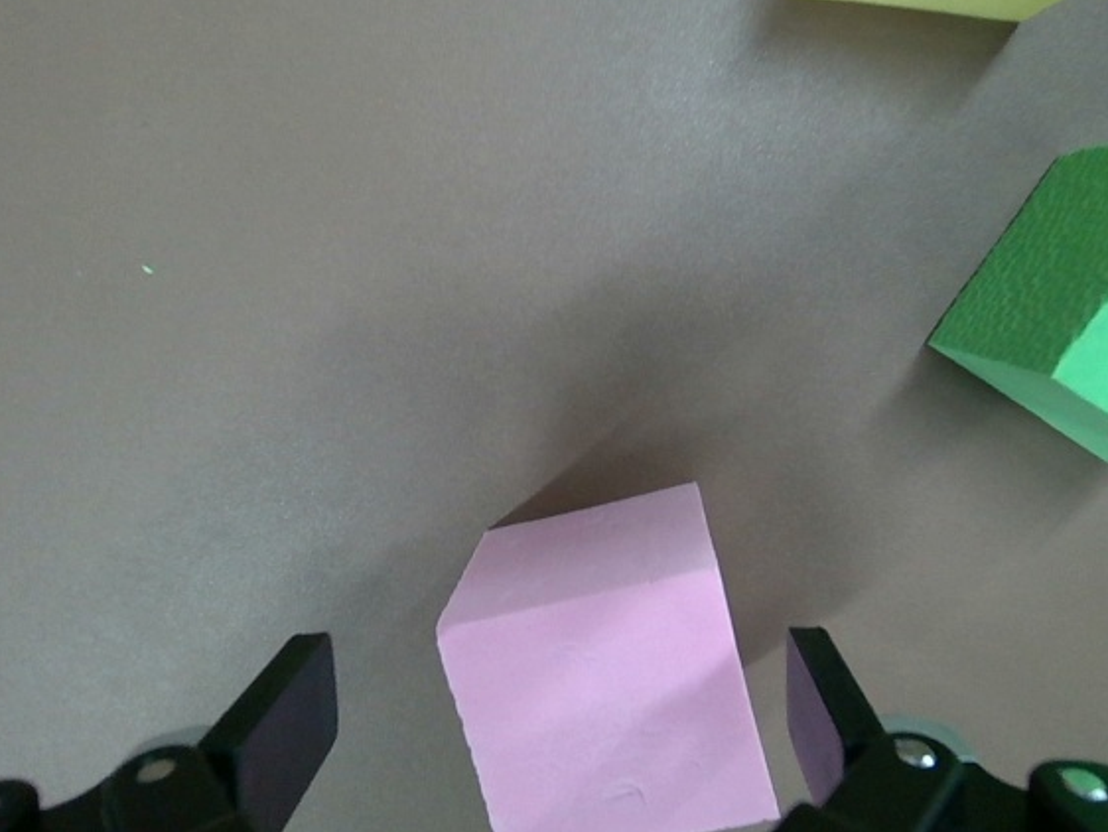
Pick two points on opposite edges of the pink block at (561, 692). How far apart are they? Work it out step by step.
Actual size: about 5.9 cm
Edges: (462, 717), (736, 649)
Size in pixels = sqrt((736 - 462)^2 + (717 - 649)^2) = 282 px
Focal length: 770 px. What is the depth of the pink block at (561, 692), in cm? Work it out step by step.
Depth = focal length * actual size / size in pixels = 770 * 5.9 / 282 = 16.1 cm
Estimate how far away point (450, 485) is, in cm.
21.5
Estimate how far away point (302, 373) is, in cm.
21.1
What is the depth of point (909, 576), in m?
0.216
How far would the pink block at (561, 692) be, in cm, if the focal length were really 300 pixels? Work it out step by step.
Depth = focal length * actual size / size in pixels = 300 * 5.9 / 282 = 6.3 cm
